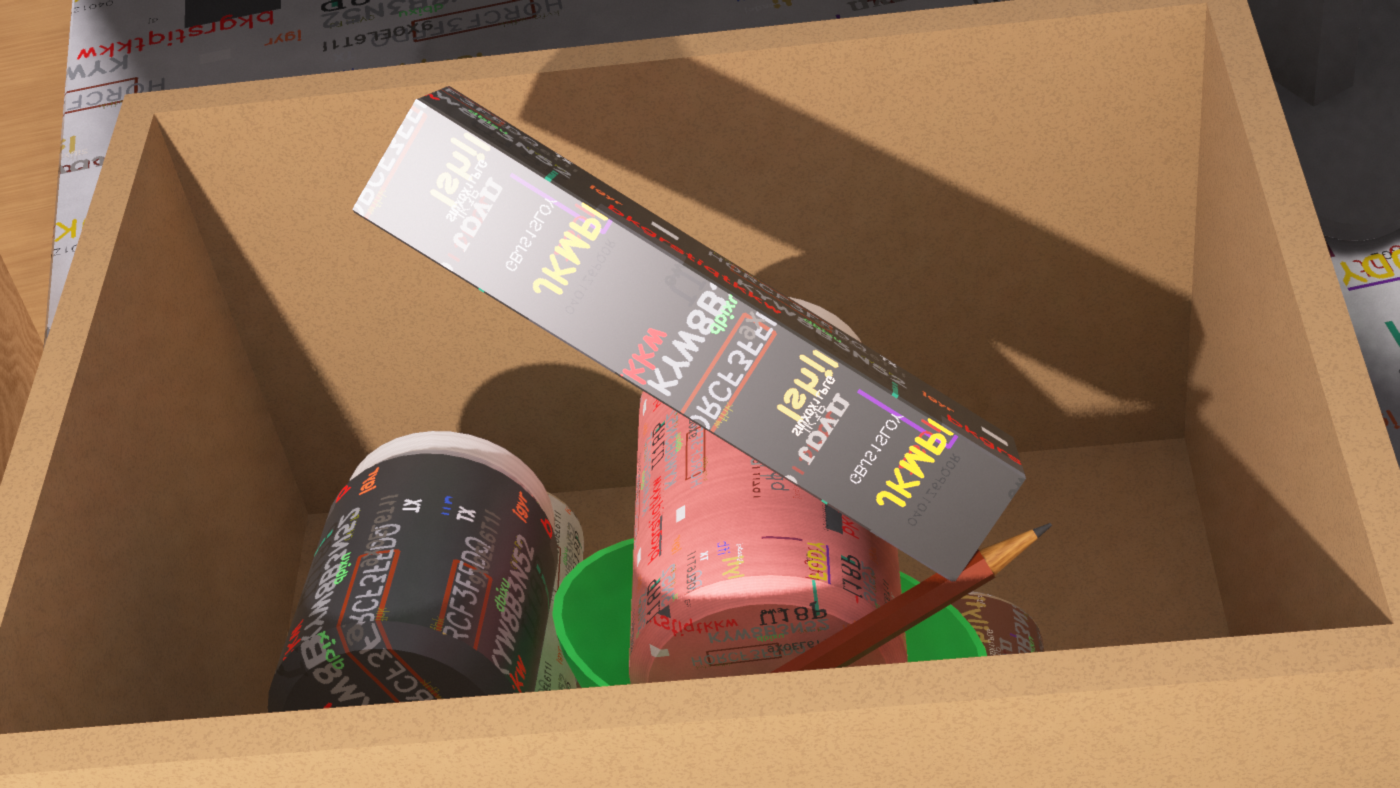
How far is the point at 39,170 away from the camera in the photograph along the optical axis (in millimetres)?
2184

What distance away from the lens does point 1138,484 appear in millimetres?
861

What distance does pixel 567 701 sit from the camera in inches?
21.48

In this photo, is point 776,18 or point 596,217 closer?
point 596,217

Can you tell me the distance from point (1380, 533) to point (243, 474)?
44.8cm

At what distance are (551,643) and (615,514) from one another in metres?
0.12

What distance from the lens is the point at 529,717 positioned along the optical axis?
0.54 meters

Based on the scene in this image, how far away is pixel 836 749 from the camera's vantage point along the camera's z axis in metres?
0.54

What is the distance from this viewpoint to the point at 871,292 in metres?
0.82

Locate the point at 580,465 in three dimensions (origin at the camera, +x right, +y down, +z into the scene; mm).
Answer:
(-50, 30, 887)

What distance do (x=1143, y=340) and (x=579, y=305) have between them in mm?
312

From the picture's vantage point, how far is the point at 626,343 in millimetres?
608

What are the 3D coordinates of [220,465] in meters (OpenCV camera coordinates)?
(-0.181, 0.027, 0.795)

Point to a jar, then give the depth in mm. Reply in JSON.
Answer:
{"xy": [424, 581], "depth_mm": 660}

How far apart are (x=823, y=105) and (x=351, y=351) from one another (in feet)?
0.72

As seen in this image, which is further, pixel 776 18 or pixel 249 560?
pixel 776 18

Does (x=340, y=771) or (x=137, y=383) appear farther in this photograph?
(x=137, y=383)

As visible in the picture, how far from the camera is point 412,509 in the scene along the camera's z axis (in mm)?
690
